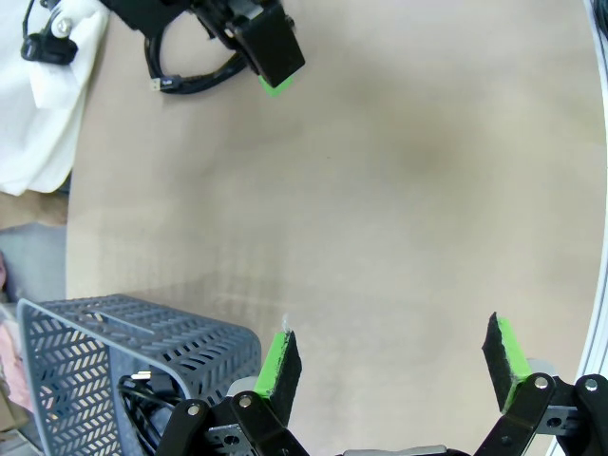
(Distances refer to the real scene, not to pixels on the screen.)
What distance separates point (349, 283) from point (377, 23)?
0.775 ft

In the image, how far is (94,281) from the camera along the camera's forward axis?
370 millimetres

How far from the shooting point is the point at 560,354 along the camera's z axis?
0.230 metres

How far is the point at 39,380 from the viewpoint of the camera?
10.13 inches

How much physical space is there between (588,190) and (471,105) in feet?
0.422

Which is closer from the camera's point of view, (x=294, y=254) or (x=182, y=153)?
(x=294, y=254)

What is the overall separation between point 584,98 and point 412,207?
0.657 ft

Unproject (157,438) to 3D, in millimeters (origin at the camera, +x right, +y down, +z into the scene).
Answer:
(-176, 244, 334)

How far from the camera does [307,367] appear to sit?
294 millimetres

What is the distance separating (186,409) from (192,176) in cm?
26.7

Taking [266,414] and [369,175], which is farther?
[369,175]

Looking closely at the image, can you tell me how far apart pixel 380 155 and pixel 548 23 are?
0.735 ft

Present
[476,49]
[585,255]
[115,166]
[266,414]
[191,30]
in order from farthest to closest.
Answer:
1. [115,166]
2. [191,30]
3. [476,49]
4. [585,255]
5. [266,414]

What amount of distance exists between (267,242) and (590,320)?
0.999 ft

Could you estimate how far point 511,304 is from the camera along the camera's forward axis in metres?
0.245

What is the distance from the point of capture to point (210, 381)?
0.704 ft

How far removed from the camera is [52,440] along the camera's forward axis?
0.851ft

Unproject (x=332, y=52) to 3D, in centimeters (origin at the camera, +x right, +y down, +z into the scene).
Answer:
(2.5, -16.4, 28.2)

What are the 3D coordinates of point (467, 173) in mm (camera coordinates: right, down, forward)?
(131, -49, 254)

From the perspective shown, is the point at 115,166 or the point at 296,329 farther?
the point at 115,166

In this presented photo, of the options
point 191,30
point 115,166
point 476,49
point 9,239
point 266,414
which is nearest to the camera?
point 266,414

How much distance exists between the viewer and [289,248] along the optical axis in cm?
29.7

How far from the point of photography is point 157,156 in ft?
1.105
